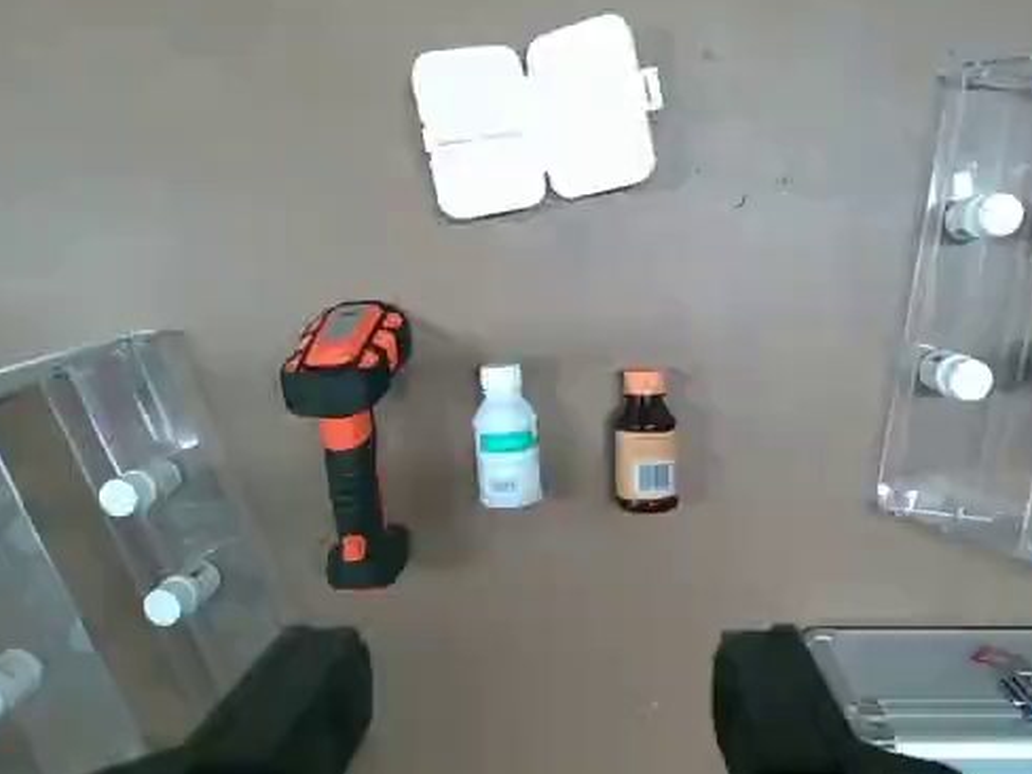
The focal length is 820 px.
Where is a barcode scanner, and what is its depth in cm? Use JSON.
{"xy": [352, 349], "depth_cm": 52.7}
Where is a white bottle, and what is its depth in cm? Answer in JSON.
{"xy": [502, 424], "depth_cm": 56.4}
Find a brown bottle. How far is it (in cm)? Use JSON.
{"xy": [643, 428], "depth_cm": 56.4}
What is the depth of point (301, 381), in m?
0.51
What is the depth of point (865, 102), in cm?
55.7
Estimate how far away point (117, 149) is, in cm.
58.0
